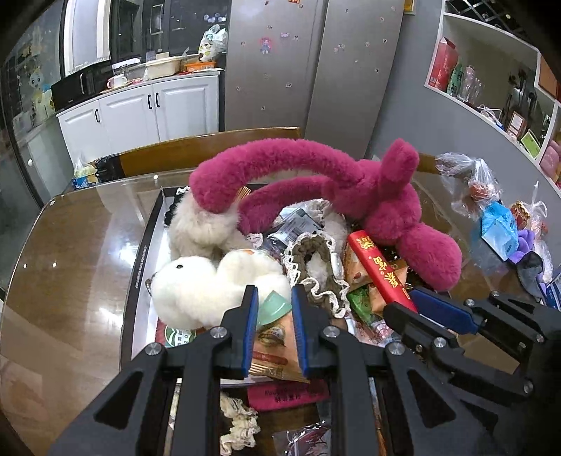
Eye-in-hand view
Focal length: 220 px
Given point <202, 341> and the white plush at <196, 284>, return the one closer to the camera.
Point <202, 341>
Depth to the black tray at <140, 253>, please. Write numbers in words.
Eighteen centimetres
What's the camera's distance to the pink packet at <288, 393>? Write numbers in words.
Fourteen centimetres
